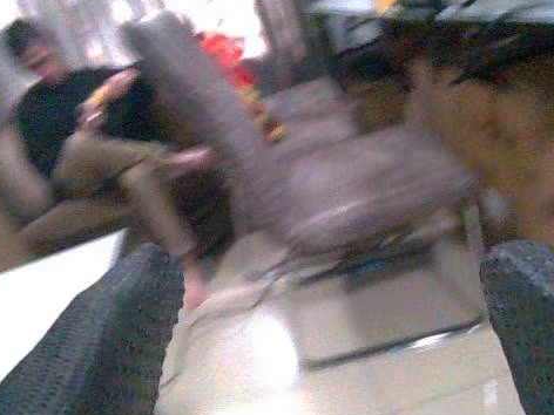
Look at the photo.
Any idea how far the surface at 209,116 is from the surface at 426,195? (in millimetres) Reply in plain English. The surface at 209,116 and the surface at 426,195 sit about 442 millimeters from each other.
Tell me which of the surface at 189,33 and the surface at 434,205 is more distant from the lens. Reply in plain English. Checking the surface at 189,33 against the surface at 434,205, the farther from the camera turns out to be the surface at 189,33.
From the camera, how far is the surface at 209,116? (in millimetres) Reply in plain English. Seen from the camera, the surface at 209,116 lies at a depth of 896 millimeters.
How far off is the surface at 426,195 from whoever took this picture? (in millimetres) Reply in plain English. The distance between the camera and the surface at 426,195 comes out to 929 millimeters.
